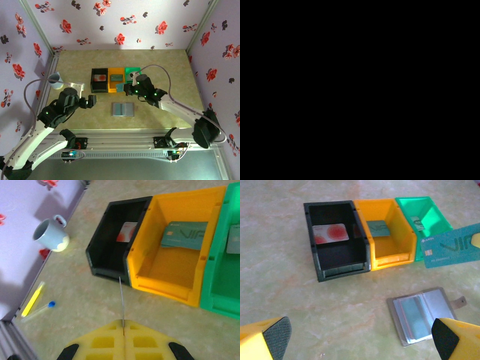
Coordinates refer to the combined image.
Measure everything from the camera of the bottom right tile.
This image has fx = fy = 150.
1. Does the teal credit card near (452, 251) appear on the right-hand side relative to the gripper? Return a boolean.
true
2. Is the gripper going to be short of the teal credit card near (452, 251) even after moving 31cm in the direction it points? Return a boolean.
false
